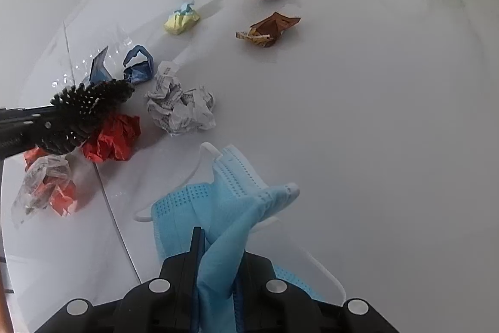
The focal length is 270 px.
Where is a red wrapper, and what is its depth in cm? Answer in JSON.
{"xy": [113, 143], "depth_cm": 22.7}
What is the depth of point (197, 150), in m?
0.232
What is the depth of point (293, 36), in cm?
24.6
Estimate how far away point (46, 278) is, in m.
0.244
